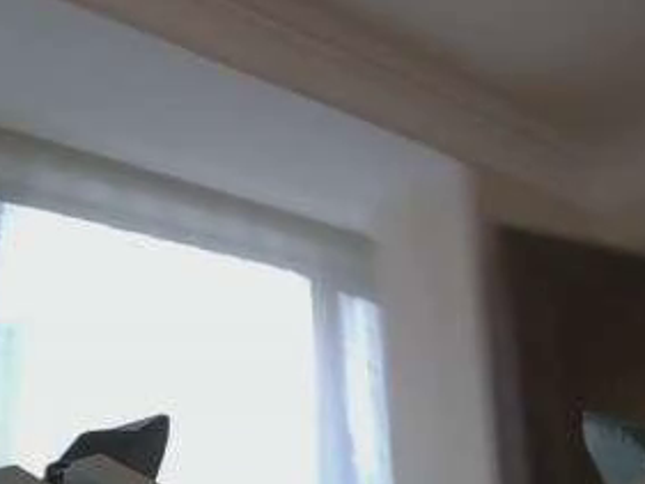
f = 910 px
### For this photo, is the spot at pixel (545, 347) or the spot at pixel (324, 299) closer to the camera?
It's the spot at pixel (545, 347).

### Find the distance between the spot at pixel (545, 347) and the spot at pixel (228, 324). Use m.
roughly 0.89 meters

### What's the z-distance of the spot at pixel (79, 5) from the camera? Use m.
Roughly 1.77 meters.

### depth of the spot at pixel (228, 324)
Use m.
Approximately 2.62 meters.

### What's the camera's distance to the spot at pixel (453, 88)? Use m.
Maybe 2.53 meters.

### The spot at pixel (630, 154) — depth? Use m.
Roughly 2.90 meters from the viewpoint.

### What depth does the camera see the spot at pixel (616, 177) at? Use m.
Close to 2.92 meters.

